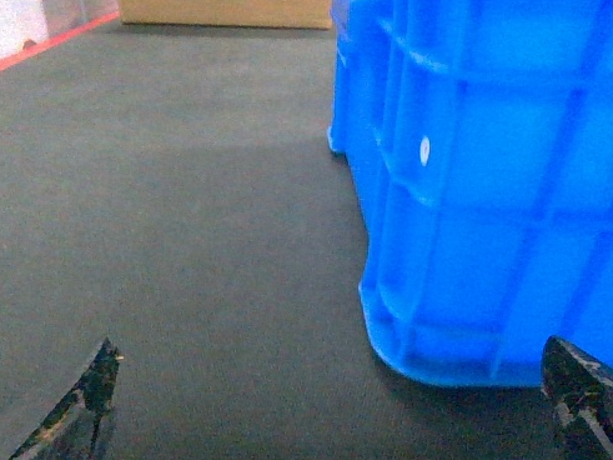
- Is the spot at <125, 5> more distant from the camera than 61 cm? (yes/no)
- yes
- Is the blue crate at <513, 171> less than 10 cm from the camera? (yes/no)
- no
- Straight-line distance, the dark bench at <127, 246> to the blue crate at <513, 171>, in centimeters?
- about 24.2 cm
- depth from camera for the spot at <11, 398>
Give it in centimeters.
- about 22.4 cm
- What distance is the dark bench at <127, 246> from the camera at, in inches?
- about 12.8 in
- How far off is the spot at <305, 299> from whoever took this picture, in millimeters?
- about 285 mm
